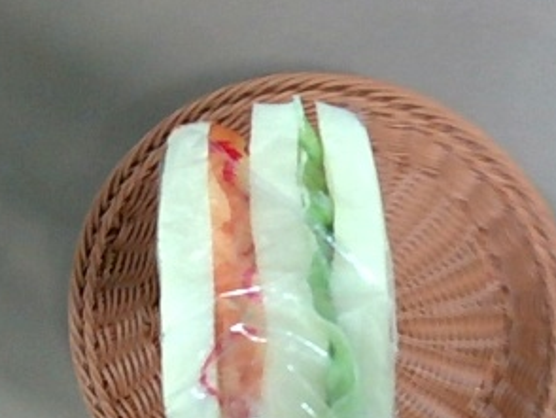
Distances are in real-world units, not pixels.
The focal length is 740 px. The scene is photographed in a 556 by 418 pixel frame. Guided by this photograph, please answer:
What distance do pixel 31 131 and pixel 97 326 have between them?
135mm

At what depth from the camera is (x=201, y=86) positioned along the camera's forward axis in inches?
18.17

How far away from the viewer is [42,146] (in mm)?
493

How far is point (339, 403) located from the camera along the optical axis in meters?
0.128

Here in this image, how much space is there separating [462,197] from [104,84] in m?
0.230

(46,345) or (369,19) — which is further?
(46,345)

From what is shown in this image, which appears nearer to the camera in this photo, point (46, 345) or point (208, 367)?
point (208, 367)

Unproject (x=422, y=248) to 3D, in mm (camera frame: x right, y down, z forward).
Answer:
(86, 23, 426)

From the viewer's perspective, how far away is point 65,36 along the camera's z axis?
1.569 feet

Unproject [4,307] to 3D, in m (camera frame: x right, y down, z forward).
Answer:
(-0.182, 0.067, 0.518)

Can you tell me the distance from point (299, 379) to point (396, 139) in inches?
11.40

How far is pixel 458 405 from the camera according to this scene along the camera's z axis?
437 mm

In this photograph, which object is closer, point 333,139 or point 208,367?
point 208,367

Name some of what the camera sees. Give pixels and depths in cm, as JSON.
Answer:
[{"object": "empty basket", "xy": [477, 316], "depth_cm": 42.5}, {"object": "sandwich", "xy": [269, 373], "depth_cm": 13.0}]

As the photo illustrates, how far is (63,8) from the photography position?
476 millimetres

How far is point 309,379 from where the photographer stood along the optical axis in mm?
129

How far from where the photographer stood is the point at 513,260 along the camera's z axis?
40.3cm

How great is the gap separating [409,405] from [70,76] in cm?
29.2
